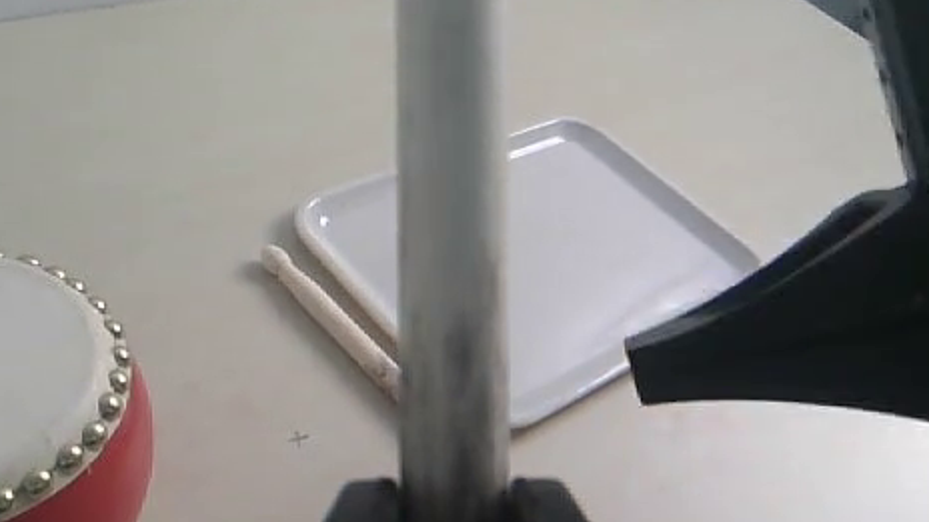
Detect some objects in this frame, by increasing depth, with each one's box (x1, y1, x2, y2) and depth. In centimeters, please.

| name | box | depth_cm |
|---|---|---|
| beige wooden stick | [260, 244, 400, 402] | 50.5 |
| white tray | [294, 120, 757, 428] | 61.5 |

